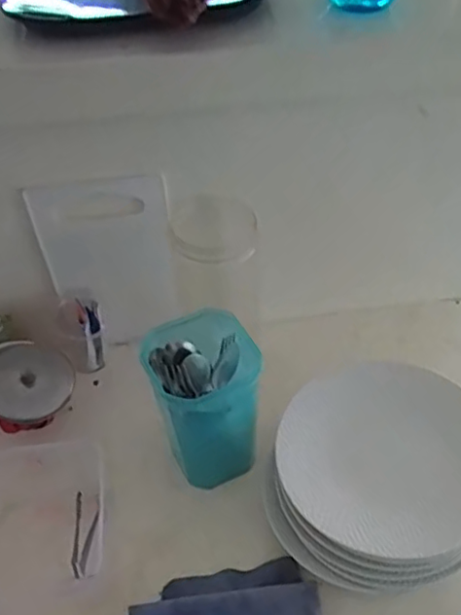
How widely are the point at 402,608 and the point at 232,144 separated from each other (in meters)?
0.484

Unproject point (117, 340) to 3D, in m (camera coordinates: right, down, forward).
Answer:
(-0.143, 0.042, 0.805)

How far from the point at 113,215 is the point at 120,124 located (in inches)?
4.04

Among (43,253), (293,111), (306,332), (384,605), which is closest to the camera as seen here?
(384,605)

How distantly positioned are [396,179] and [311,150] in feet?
0.379

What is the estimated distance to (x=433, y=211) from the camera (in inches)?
29.86

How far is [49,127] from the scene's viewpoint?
1.999 feet

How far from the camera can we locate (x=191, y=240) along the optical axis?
63.8cm

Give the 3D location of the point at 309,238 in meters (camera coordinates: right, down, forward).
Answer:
(0.096, -0.082, 0.755)

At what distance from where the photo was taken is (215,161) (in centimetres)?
66.1

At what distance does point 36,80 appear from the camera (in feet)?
2.002

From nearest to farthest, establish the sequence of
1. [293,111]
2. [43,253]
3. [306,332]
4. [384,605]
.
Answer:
[384,605] < [293,111] < [43,253] < [306,332]

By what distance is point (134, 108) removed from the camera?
2.017 feet

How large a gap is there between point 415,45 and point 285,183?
18.8 centimetres

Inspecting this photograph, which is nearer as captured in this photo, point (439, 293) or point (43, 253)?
point (43, 253)

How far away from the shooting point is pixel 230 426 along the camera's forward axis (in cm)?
60.0

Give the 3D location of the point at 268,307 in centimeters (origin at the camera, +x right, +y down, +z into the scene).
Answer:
(5.0, 0.1, 80.5)

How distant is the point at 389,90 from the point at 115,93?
0.275 metres

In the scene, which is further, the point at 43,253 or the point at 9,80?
the point at 43,253

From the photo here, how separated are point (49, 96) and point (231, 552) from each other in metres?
0.472

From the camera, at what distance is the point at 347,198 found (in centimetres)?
72.9

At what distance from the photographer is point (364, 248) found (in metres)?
0.778

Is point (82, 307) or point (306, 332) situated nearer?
point (82, 307)
